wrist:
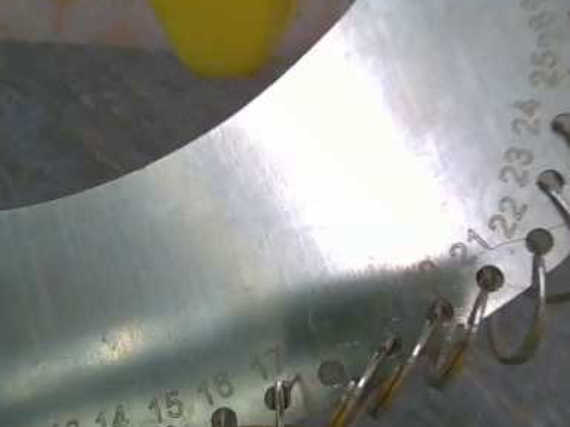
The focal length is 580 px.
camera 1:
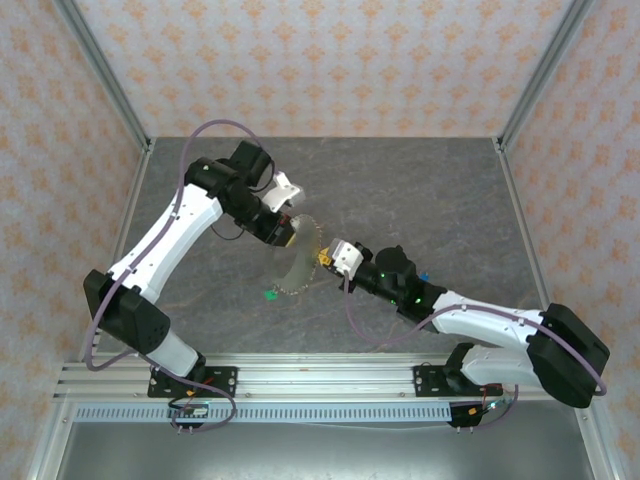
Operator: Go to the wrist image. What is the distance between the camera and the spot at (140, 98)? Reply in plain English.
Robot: Approximately 55.0 centimeters.
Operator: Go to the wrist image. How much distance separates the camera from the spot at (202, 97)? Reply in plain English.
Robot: Maybe 59.3 centimeters.
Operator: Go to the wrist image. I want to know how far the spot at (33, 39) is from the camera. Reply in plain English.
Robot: It's roughly 63.3 centimeters from the lens.
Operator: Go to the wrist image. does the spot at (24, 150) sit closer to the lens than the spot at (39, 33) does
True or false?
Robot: true
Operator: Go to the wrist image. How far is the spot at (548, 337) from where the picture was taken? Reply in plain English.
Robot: I'd say 45.7 centimeters.
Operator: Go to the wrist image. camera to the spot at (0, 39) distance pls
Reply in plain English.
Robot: Maybe 55.8 centimeters.
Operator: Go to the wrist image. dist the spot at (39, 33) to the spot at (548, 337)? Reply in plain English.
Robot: Just about 58.7 centimeters.
